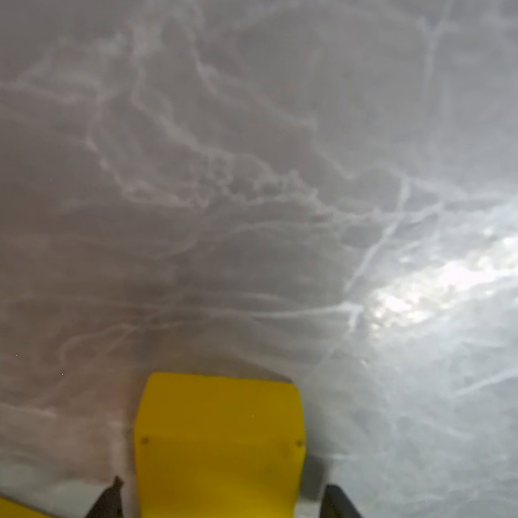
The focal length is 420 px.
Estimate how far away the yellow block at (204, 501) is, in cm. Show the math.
Physical size ~ 3.1 cm
Endpoints: (138, 496), (294, 510)
Size in the image = sqrt((294 - 138)**2 + (510 - 496)**2) = 157 px
Distance from the camera = focal length * physical size / size in the image = 420 * 3.1 / 157 = 8.3 cm
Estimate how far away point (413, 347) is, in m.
0.079
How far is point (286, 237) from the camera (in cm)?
7.1
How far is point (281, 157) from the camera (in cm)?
6.5
